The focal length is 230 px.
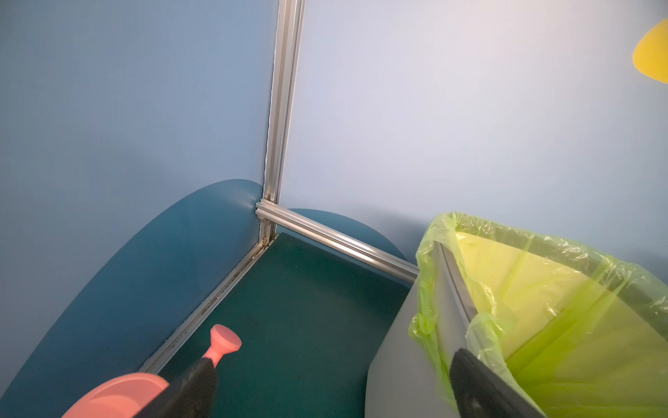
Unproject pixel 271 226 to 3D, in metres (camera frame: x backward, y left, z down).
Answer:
(-0.600, 0.146, -0.007)

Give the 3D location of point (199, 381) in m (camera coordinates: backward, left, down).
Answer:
(-0.081, 0.045, 0.049)

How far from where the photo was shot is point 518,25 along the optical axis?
314 millimetres

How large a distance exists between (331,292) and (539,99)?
1.545ft

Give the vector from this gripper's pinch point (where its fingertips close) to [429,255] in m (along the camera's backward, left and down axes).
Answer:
(-0.132, -0.099, -0.027)

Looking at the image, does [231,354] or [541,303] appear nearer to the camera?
[541,303]

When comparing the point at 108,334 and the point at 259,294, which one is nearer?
the point at 108,334

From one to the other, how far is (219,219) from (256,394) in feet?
0.912

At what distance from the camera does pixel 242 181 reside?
0.465m

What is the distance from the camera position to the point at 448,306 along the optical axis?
0.185 meters

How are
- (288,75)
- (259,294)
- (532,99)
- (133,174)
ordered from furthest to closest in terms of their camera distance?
1. (259,294)
2. (288,75)
3. (532,99)
4. (133,174)

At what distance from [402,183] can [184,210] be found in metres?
0.386

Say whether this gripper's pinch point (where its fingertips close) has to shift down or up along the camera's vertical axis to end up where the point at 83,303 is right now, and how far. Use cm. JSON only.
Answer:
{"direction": "down", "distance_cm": 2.3}

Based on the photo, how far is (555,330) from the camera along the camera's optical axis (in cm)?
30.0

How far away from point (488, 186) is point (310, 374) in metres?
0.437

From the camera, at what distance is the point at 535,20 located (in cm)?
30.7

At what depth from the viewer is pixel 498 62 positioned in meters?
0.338

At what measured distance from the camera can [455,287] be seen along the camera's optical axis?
182 millimetres

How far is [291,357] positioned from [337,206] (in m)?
0.301

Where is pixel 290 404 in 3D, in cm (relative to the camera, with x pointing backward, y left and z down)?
(-35.2, 5.7, 24.5)

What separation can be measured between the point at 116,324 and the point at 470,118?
1.929 feet

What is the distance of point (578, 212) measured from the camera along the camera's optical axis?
39.6 centimetres

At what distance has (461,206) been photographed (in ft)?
1.488

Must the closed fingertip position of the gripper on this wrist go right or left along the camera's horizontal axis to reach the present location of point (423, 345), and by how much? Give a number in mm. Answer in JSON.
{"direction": "right", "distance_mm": 85}

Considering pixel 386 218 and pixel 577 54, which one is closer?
pixel 577 54

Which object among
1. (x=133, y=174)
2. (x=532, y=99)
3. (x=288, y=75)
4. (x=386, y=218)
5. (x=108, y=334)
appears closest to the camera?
(x=133, y=174)

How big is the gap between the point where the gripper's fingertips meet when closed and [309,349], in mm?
360
